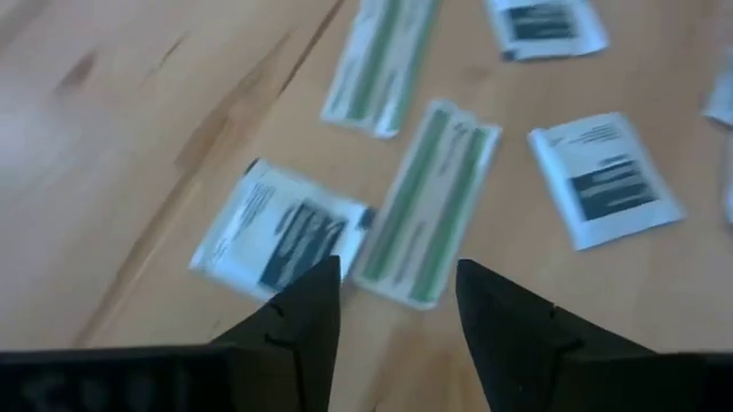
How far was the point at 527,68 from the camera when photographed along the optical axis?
0.181m

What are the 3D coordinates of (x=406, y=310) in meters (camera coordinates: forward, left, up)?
(0.142, -0.014, -0.039)

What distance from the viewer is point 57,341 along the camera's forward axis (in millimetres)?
130

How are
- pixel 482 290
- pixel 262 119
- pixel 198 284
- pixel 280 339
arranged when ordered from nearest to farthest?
pixel 280 339, pixel 482 290, pixel 198 284, pixel 262 119

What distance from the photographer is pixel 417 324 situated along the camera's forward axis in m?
0.141

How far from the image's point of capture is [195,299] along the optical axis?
13.7 centimetres

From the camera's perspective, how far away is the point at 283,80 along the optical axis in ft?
0.554

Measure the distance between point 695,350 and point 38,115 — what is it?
286mm

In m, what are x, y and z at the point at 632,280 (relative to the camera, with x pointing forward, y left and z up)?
(0.152, -0.109, -0.030)

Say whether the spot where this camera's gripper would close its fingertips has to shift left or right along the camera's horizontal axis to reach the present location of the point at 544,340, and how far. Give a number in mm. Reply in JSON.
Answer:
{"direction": "right", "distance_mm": 20}

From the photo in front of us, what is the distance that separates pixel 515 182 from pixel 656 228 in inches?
2.53

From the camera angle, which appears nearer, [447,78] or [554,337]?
[554,337]

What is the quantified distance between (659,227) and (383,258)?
122 millimetres

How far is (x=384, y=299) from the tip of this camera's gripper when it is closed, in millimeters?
37

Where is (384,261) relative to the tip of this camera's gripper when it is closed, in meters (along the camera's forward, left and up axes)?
(0.037, 0.004, -0.002)

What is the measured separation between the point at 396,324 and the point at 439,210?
5.0 centimetres

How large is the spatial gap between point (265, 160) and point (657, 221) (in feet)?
0.563

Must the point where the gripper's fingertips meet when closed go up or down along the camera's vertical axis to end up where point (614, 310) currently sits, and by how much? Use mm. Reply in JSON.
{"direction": "down", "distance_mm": 22}

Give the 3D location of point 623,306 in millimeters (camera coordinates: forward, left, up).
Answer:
(149, -103, -39)

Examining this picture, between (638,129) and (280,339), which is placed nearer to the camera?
(280,339)

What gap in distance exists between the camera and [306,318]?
0.226 ft

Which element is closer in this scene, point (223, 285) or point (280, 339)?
point (280, 339)

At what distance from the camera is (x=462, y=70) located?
17.8cm

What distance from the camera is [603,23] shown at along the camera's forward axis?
0.194 meters

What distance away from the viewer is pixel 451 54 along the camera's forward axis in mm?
180

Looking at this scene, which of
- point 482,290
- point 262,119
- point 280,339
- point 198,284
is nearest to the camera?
point 280,339
